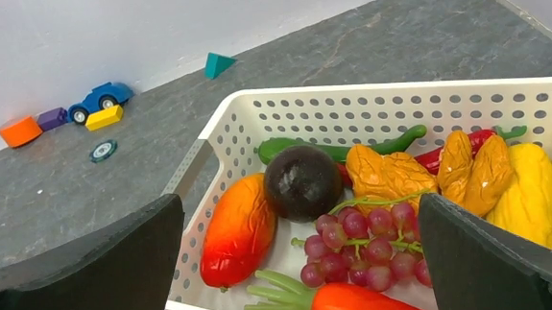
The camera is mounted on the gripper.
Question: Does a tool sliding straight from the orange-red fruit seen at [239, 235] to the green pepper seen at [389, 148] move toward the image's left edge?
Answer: No.

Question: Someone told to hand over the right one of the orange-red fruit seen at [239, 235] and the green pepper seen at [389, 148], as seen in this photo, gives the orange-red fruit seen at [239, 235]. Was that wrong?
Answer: Yes.

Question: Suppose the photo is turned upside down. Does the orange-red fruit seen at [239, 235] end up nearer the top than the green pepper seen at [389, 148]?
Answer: Yes.

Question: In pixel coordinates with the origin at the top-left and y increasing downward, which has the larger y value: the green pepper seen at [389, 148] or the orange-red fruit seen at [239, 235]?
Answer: The orange-red fruit.

